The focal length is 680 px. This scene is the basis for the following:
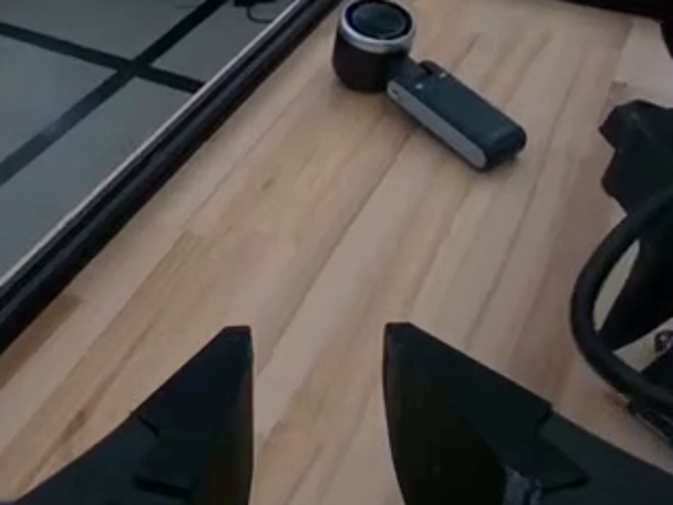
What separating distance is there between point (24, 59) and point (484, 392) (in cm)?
229.4

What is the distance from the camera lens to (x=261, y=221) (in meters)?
0.440

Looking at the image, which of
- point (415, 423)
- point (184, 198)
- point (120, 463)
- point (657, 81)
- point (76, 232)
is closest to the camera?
point (120, 463)

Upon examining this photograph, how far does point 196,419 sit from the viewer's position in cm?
7.2

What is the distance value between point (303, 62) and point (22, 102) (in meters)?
1.618

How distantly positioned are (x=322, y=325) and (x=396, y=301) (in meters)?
0.046

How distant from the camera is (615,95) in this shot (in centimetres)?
55.2

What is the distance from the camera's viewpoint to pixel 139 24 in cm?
222.1

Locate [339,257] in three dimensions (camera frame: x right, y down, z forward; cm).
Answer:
(0.1, 0.3, 42.1)

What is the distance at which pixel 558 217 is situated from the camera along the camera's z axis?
454 mm

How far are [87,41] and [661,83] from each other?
6.501 feet

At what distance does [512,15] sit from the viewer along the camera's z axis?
0.632 metres

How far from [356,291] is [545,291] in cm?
10.8

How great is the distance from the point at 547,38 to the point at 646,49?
0.078 metres

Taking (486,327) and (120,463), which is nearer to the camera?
(120,463)

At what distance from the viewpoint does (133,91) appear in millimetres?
1941

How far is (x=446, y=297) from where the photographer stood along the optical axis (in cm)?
40.5

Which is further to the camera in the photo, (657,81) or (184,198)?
(657,81)

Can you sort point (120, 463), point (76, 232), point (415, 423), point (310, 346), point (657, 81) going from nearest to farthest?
point (120, 463)
point (415, 423)
point (310, 346)
point (76, 232)
point (657, 81)

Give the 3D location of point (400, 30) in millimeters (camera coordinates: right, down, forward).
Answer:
(46, -165, 514)

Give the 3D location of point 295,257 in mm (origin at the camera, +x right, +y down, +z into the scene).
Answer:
(-26, 3, 419)

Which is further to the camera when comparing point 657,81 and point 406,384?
point 657,81

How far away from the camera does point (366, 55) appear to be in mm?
510
